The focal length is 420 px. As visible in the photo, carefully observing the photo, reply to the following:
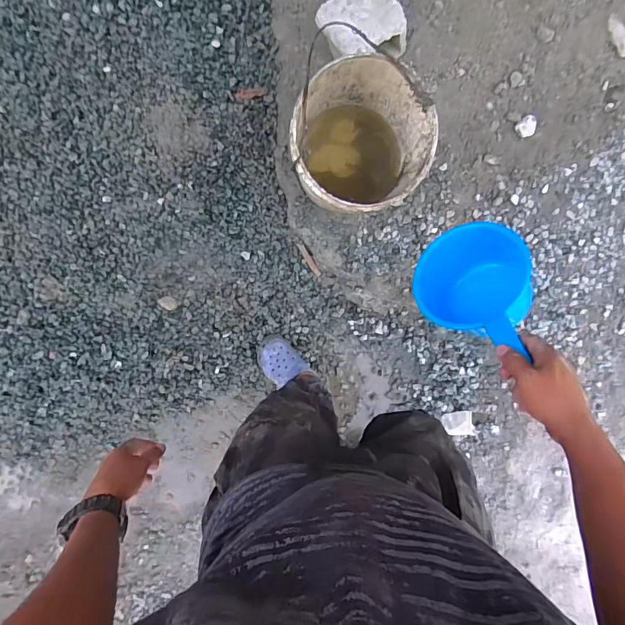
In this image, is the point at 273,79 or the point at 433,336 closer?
the point at 273,79

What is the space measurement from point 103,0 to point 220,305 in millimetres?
866

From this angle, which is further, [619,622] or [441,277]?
[441,277]

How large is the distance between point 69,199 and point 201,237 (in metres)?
0.376

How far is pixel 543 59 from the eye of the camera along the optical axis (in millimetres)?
1125

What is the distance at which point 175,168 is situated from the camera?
3.724 ft

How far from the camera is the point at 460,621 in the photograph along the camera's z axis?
246mm

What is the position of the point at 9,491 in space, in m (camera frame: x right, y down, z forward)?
(-0.942, 0.555, 1.290)

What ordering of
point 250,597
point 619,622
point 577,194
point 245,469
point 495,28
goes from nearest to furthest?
point 250,597 → point 619,622 → point 245,469 → point 495,28 → point 577,194

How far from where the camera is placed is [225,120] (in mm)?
1173

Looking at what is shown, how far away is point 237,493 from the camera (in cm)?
53.4

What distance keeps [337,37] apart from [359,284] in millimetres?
645

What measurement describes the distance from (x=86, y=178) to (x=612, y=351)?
65.04 inches

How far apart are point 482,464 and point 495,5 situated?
4.329 feet

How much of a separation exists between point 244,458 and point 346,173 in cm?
84.4

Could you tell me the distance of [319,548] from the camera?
29.8 cm

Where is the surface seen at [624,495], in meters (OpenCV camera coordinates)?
(0.304, 0.178, 0.405)

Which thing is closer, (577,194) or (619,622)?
(619,622)

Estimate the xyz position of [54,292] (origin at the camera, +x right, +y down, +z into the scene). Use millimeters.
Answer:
(-701, -54, 1127)

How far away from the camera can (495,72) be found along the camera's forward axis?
1127 mm

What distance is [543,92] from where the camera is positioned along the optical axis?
3.789 ft

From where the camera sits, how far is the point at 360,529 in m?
0.318

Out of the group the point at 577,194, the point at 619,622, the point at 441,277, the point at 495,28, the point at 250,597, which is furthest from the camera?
the point at 577,194
